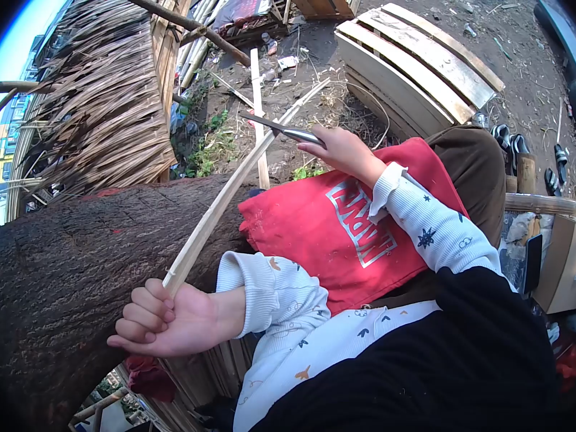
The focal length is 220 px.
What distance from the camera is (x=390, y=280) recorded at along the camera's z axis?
0.388 m

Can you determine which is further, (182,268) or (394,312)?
(394,312)

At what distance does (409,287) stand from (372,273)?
3.26 inches

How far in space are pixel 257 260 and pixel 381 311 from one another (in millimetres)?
218

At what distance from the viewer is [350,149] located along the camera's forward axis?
357 millimetres

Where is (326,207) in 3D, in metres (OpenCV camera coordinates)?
(0.069, -0.015, 0.392)

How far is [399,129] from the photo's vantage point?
2.626 ft

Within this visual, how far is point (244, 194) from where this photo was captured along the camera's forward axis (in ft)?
1.951

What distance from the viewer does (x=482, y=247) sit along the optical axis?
225 mm

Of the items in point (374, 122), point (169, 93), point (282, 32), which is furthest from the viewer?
point (282, 32)

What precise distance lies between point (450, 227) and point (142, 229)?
0.451 metres

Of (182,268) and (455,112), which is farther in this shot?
(455,112)

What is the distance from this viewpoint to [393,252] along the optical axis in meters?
0.393

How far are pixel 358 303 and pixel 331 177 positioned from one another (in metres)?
0.256

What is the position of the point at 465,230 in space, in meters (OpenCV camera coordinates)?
(0.266, 0.022, 0.251)

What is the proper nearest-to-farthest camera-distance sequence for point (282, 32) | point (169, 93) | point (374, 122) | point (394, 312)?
1. point (394, 312)
2. point (169, 93)
3. point (374, 122)
4. point (282, 32)

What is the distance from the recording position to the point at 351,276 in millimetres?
397

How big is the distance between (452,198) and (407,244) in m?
0.131

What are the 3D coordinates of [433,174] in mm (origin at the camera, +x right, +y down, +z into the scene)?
(232, -66, 293)

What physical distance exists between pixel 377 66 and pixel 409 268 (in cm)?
60.6

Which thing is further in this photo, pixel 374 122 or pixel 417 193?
pixel 374 122

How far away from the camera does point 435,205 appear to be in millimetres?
285

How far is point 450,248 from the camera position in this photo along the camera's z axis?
256mm
